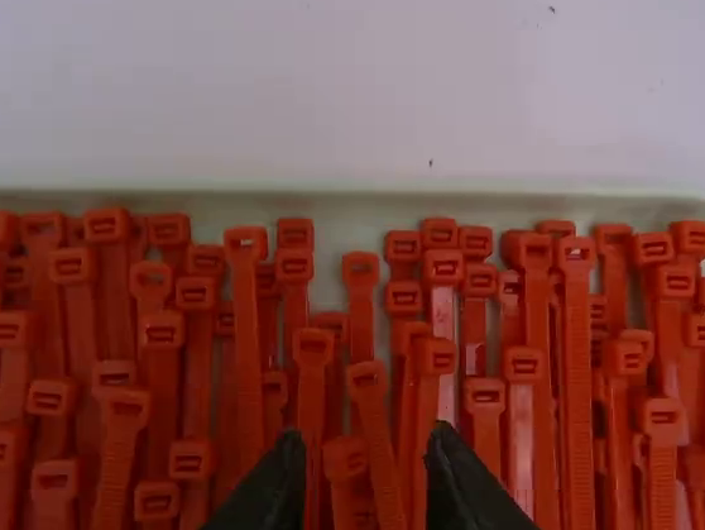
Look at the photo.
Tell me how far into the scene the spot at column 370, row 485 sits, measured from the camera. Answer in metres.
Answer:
Maybe 0.113 meters.
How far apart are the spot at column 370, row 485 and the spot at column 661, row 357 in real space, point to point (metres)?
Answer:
My estimate is 0.078 meters.
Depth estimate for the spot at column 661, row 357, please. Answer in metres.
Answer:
0.120 meters from the camera.
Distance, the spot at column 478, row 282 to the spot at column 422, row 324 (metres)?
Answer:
0.019 meters or so.
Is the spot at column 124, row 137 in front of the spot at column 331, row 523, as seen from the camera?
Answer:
no
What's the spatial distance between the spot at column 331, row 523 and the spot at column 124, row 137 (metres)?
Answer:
Somewhere around 0.110 meters.
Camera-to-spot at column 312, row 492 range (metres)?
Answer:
0.112 meters.
